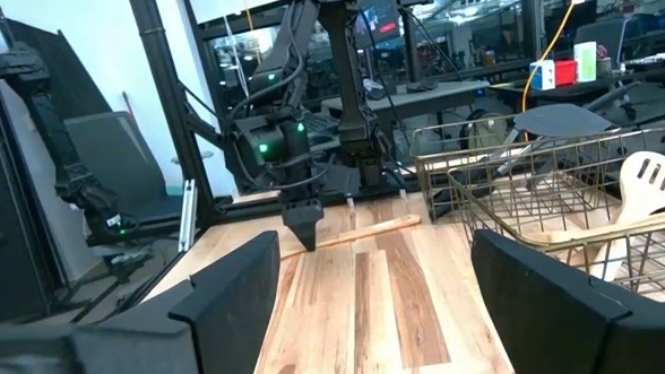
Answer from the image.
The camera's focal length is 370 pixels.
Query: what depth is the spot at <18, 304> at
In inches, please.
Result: That's 91.5 inches.
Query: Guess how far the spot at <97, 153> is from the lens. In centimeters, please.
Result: That's 207.6 centimeters.
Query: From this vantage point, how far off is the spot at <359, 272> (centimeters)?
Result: Around 49.2 centimeters.
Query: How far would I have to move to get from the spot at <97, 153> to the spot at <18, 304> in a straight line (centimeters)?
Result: Close to 112.9 centimeters.
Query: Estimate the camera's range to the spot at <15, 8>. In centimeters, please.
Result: Around 256.8 centimeters.
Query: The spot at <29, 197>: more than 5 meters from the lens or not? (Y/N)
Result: N.
